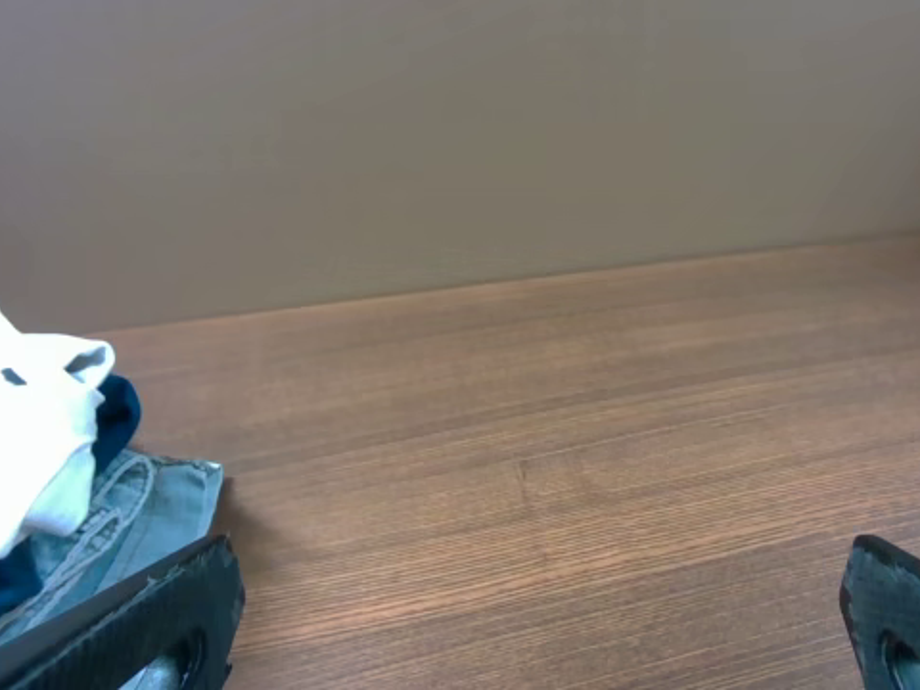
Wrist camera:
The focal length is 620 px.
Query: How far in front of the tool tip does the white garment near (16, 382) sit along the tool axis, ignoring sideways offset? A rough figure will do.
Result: around 14 centimeters
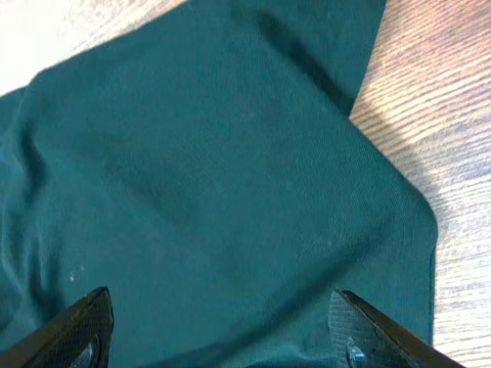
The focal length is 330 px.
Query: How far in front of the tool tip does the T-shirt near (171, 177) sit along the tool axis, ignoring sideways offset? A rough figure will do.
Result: around 16 centimeters
